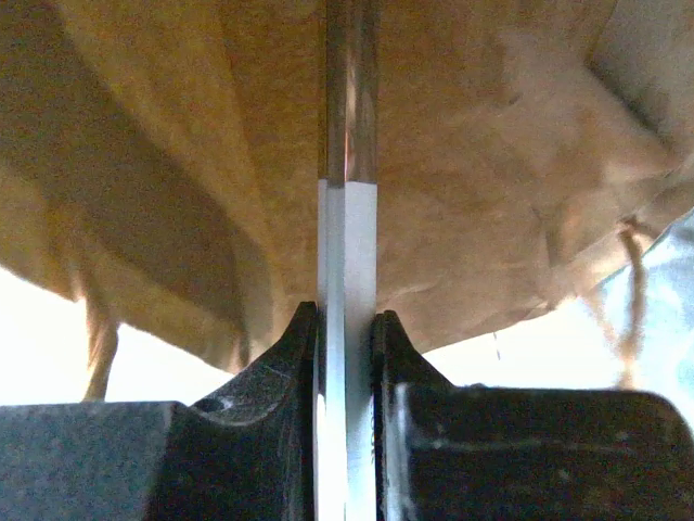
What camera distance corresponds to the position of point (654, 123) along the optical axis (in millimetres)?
121

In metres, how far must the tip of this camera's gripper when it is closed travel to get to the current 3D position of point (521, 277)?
0.088

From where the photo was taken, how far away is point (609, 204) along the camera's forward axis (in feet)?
0.491

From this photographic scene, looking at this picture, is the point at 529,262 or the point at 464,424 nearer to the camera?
the point at 464,424

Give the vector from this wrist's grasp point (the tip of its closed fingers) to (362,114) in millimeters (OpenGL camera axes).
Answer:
(1, 56, 28)

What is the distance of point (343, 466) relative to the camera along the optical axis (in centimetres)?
11.4

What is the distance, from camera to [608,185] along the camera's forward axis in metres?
0.146

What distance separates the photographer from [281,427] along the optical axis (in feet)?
0.203

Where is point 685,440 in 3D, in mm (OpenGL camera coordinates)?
(23, -12, -31)

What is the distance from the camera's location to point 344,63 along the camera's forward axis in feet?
0.399

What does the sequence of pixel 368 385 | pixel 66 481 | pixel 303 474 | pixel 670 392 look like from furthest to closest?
pixel 670 392
pixel 368 385
pixel 303 474
pixel 66 481

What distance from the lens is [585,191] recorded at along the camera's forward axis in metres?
0.156

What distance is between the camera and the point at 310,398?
86 millimetres

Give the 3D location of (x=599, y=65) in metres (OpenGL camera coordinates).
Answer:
(0.074, 0.057, -0.133)

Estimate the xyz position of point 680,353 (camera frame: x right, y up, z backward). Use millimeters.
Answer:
(104, -29, -140)

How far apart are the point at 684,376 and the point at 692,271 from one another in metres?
0.039

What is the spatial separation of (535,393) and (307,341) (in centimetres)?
8.1

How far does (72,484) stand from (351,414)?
9.0 centimetres

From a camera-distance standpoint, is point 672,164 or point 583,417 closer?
point 583,417

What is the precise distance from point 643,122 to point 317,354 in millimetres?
109

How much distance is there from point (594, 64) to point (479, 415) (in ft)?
0.453

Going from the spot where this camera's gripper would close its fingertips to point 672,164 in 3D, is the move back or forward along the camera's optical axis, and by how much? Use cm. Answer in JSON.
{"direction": "back", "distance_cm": 3.0}

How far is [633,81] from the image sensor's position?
0.405 feet

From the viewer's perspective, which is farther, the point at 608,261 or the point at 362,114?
the point at 608,261

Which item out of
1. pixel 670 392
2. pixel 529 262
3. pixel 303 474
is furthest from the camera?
pixel 529 262

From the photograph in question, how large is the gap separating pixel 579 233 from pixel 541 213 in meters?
0.016

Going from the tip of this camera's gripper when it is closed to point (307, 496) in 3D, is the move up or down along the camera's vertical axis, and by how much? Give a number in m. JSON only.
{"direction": "down", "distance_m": 0.024}
